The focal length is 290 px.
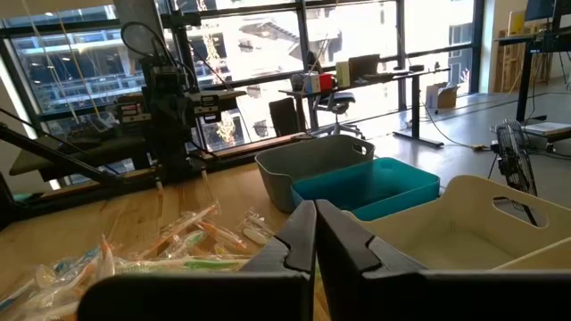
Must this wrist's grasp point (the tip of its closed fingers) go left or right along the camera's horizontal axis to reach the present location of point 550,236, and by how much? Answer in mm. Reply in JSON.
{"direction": "right", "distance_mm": 239}

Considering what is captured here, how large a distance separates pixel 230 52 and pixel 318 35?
43.52 inches

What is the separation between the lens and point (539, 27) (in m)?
2.483

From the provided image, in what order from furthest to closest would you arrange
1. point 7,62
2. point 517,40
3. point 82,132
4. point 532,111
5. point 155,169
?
point 532,111 > point 7,62 > point 517,40 > point 82,132 > point 155,169

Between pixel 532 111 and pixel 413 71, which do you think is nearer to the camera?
pixel 413 71

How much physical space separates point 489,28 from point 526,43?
2.245 meters

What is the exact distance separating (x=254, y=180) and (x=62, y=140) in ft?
2.342

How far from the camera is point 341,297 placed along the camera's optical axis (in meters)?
0.072

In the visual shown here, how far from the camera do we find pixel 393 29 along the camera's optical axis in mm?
3900

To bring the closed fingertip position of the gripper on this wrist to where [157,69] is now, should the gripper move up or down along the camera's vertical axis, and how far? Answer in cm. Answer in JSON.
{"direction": "up", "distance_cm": 19.5}

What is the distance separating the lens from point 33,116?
3048 millimetres

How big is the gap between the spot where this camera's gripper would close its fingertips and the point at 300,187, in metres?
0.340

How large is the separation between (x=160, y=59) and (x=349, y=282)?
67.6 cm

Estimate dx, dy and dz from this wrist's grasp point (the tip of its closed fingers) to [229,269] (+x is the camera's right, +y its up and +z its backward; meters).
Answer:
(-0.083, -0.109, -0.227)

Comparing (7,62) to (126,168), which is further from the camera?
(7,62)

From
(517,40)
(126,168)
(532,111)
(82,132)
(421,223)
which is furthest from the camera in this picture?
(532,111)

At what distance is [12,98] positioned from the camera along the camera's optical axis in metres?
2.765

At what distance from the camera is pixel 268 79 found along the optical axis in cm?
361.3

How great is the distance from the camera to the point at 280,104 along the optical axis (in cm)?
350.9

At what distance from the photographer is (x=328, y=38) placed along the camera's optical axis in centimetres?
366.2

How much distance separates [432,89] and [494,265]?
4.392 metres

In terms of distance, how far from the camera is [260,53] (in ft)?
11.570

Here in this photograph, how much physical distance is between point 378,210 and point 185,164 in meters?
0.513

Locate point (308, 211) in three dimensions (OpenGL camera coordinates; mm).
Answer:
(5, -16, -92)

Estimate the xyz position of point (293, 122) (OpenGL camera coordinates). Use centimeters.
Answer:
(2.9, 47.0, -359.0)

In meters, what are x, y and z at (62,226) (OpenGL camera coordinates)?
(-0.451, -0.129, -0.562)
